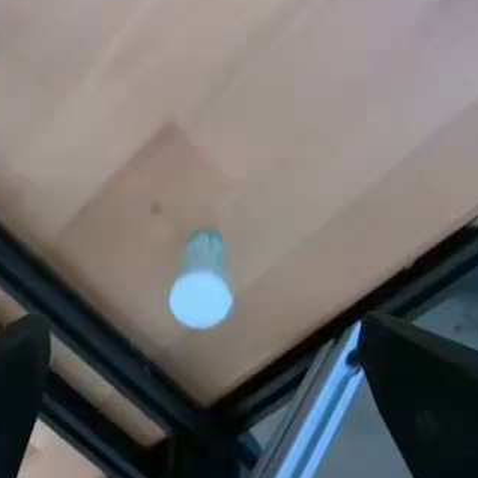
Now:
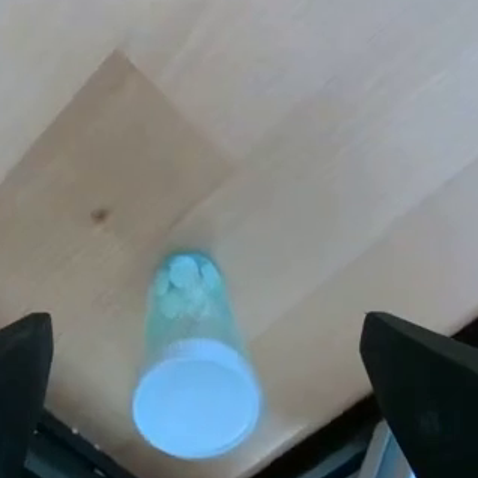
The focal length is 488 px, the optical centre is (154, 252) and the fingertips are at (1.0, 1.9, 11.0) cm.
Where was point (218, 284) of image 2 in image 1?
[221, 249]
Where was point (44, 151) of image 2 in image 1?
[126, 172]
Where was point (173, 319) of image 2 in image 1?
[191, 262]
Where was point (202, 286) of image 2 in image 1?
[211, 249]
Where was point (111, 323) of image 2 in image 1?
[159, 272]
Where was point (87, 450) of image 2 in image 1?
[140, 353]
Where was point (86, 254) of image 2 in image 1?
[147, 230]
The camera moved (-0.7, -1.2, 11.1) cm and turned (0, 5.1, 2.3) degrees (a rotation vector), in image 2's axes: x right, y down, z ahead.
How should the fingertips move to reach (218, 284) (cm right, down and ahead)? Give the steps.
Same point in image 1: (221, 249)
Lens distortion: small
Corrected for the turn = (221, 249) rotated by (0, -5.1, -2.3) degrees = (177, 247)
Disparity in x = 177 - 218 = -41 px
Pixels from centre = 177 - 154 = 23 px
Depth = (focal length · move right - pixels from centre · move ahead) / disparity = (488 · (-0.7) - 23 · 11.1) / (-41) = (-341.6 - 255.3) / (-41) = -596.9 / (-41) = 14.6 cm
Right of the camera = (x - centre x) · depth / focal length = (218 - 154) · 14.6 / 488 = 1.9 cm
Down from the camera = (y - centre y) · depth / focal length = (284 - 252) · 14.6 / 488 = 1.0 cm
Offset = (right, down, depth) - fingertips = (1.9, 1.0, 14.6) - (1.0, 1.9, 11.0) = (0.9, -0.9, 3.6) cm
Would the fingertips close on that exact spot? no
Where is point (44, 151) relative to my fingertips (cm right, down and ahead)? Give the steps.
Same point in image 1: (126, 172)
Lens distortion: small
Corrected for the turn = (126, 172) rotated by (0, -5.1, -2.3) degrees = (79, 173)
Disparity in x = 79 - 44 = 35 px
Pixels from centre = 79 - 154 = -75 px
Depth = (focal length · move right - pixels from centre · move ahead) / disparity = (488 · (-0.7) - (-75) · 11.1) / 35 = (-341.6 - (-832.5)) / 35 = 490.9 / 35 = 14.0 cm
Right of the camera = (x - centre x) · depth / focal length = (44 - 154) · 14.0 / 488 = -3.2 cm
Down from the camera = (y - centre y) · depth / focal length = (151 - 252) · 14.0 / 488 = -2.9 cm
Offset = (right, down, depth) - fingertips = (-3.2, -2.9, 14.0) - (1.0, 1.9, 11.0) = (-4.2, -4.8, 3.0) cm
Would the fingertips close on that exact spot? no
